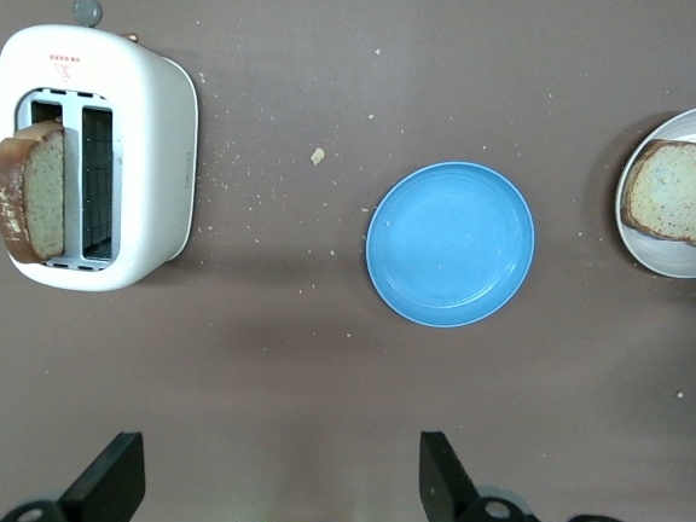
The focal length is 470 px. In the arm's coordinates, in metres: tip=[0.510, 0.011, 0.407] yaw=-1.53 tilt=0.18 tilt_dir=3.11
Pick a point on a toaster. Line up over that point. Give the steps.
Toaster: pixel (122, 102)
Where the gripper would land: (309, 224)
Error right in the picture ~ -0.145 m
Error up in the picture ~ 0.133 m
Picture right, in the arm's axes = (cos(yaw), sin(yaw)) = (cos(-1.53), sin(-1.53)) = (0.041, -0.999)
Picture up, in the arm's axes = (-sin(yaw), cos(yaw)) = (0.999, 0.041)
Move = error right * picture right + error up * picture up = -0.145 * (0.041, -0.999) + 0.133 * (0.999, 0.041) = (0.127, 0.150) m
Goal = tip + move = (0.510, 0.011) + (0.127, 0.150) = (0.637, 0.161) m
Length of the move = sqrt(0.127**2 + 0.150**2) = 0.197 m
Already lined up (within 0.02 m)? 0.197 >= 0.02, so no
